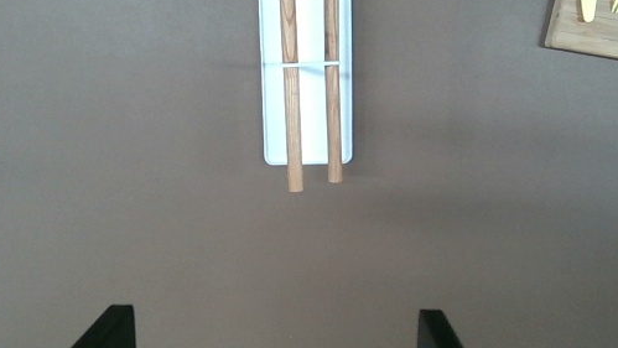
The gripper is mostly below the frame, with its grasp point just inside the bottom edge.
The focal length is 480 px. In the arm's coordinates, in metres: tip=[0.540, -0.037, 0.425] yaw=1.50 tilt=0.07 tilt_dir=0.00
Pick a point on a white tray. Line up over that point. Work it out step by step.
White tray: at (310, 13)
Where the gripper would land: (295, 170)
Offset right in the picture ≈ 0.019 m
Offset up in the picture ≈ 0.160 m
Picture right, in the arm's axes = (cos(yaw), sin(yaw)) = (cos(1.50), sin(1.50)) = (0.071, 0.997)
Picture up, in the arm's axes = (-sin(yaw), cos(yaw)) = (-0.997, 0.071)
Move = offset right × picture right + offset up × picture up = 0.019 × (0.071, 0.997) + 0.160 × (-0.997, 0.071) = (-0.158, 0.030) m
Goal = tip + move = (0.540, -0.037) + (-0.158, 0.030) = (0.382, -0.007) m
Length of the move = √((-0.158)² + 0.030²) = 0.161 m
Lined up before moving (within 0.02 m)? 0.161 ≥ 0.02, so no
